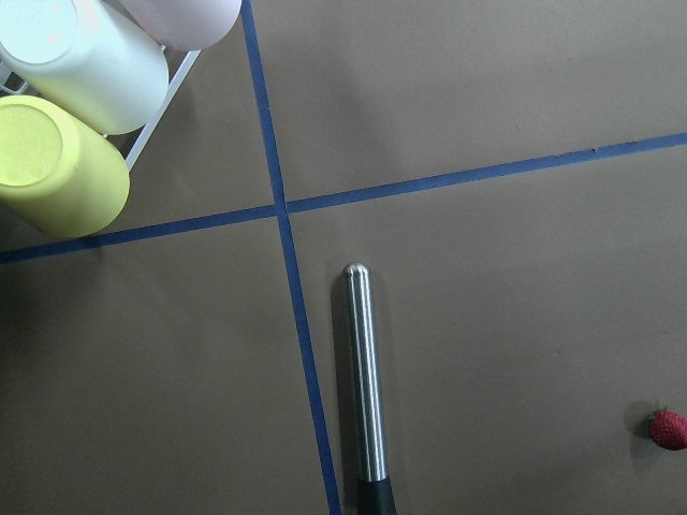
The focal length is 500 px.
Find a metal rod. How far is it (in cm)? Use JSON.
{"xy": [370, 428], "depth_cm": 39.9}
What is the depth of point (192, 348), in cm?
41.4
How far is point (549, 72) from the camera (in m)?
0.414
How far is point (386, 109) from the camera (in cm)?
41.3
